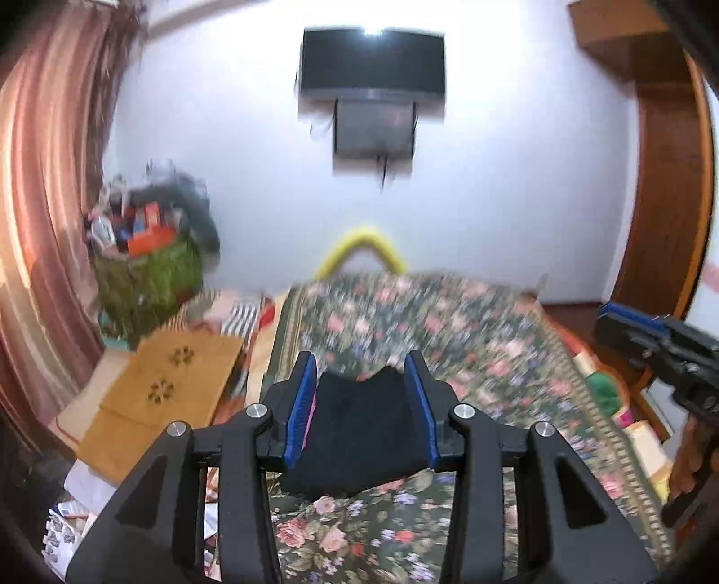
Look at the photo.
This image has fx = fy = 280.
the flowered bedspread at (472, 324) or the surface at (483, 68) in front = the flowered bedspread at (472, 324)
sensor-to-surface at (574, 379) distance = 18 inches
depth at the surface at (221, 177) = 52 inches
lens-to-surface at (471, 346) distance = 25 inches
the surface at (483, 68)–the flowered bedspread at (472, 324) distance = 56 inches
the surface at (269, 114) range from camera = 46 inches
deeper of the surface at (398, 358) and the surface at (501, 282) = the surface at (501, 282)
